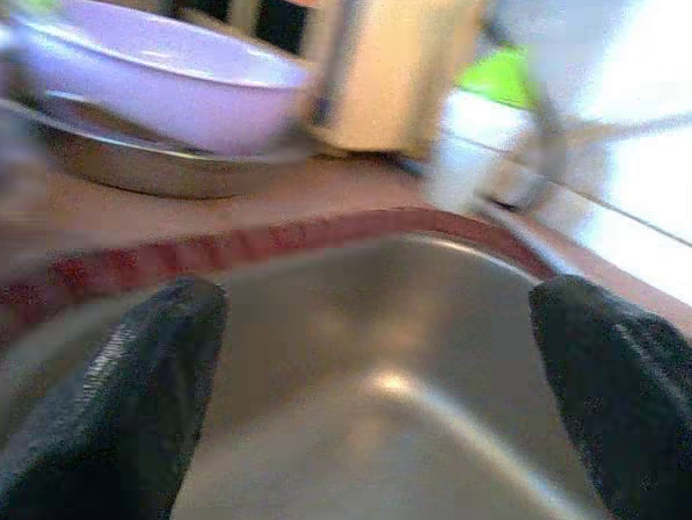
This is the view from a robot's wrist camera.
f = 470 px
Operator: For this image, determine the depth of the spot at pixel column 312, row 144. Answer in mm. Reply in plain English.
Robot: The distance between the lens and the spot at pixel column 312, row 144 is 310mm.
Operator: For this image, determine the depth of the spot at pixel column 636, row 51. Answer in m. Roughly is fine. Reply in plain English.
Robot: The camera is separated from the spot at pixel column 636, row 51 by 0.34m.
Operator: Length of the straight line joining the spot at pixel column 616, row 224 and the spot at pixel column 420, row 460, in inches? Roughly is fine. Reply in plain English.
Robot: The real-world distance between the spot at pixel column 616, row 224 and the spot at pixel column 420, row 460 is approximately 9in.
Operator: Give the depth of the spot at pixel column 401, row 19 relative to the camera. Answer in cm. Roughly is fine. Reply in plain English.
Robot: From the lens, the spot at pixel column 401, row 19 is about 30cm away.
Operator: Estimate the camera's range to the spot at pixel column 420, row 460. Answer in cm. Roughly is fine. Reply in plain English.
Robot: From where the picture was taken, the spot at pixel column 420, row 460 is about 34cm away.
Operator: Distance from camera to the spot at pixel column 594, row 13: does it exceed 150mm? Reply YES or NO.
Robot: YES
